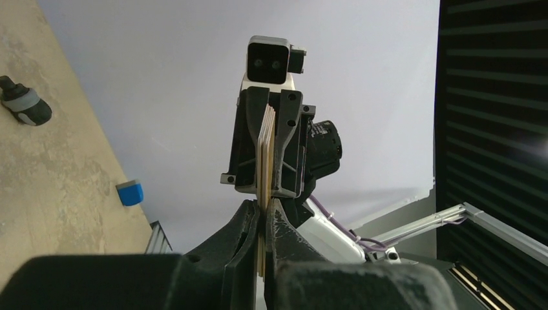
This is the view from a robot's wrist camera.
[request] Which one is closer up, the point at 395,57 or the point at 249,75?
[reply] the point at 249,75
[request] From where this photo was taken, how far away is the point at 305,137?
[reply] 11.2 inches
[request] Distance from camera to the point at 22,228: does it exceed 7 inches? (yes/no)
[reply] yes
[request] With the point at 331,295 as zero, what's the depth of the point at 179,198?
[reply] 27.4 inches
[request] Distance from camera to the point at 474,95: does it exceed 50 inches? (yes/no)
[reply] yes
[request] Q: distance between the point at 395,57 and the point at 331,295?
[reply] 34.2 inches
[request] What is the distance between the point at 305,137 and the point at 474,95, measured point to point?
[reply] 109.4 inches
